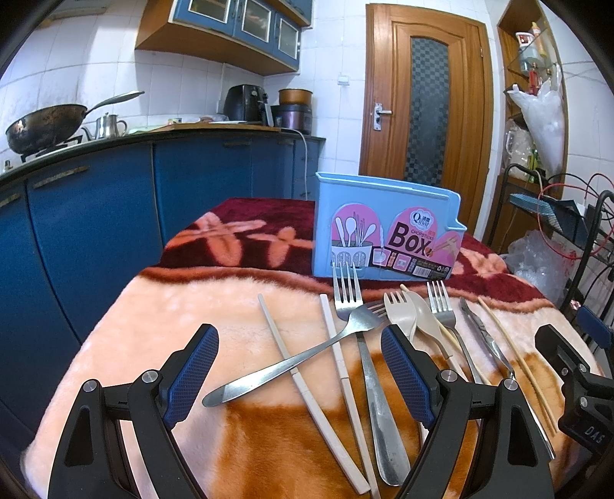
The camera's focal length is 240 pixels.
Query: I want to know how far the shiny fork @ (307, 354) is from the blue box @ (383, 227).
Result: The distance is about 0.149 meters.
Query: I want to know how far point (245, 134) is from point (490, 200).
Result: The distance is about 1.455 meters.
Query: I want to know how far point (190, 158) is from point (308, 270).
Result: The distance is about 0.610 meters.
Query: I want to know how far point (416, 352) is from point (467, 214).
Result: The distance is about 1.591 meters.
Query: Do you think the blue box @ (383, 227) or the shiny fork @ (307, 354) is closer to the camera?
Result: The shiny fork, by the look of it.
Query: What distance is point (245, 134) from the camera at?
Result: Point (245, 134) sits about 0.818 meters away.
